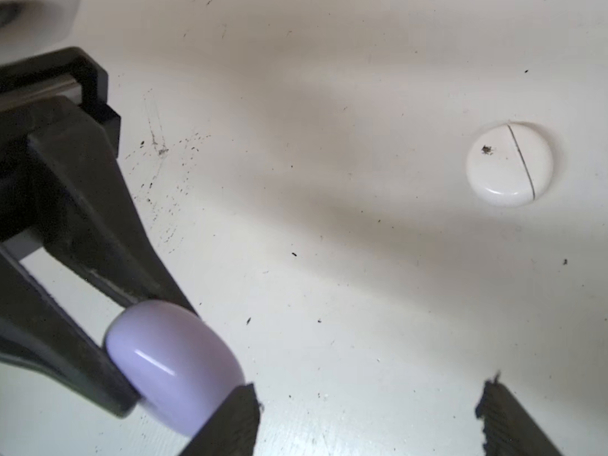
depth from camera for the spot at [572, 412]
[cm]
Its depth is about 17.7 cm.
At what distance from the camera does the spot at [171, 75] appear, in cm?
About 40.9 cm from the camera.
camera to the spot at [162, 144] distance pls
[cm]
Close to 38.4 cm.
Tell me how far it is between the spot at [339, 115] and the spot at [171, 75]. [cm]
I'd say 21.2 cm.
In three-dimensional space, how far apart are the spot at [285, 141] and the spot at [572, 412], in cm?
They're about 25.4 cm apart.
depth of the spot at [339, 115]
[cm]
Looks like 29.2 cm.
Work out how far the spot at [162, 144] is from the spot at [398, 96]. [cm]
Just about 23.4 cm.
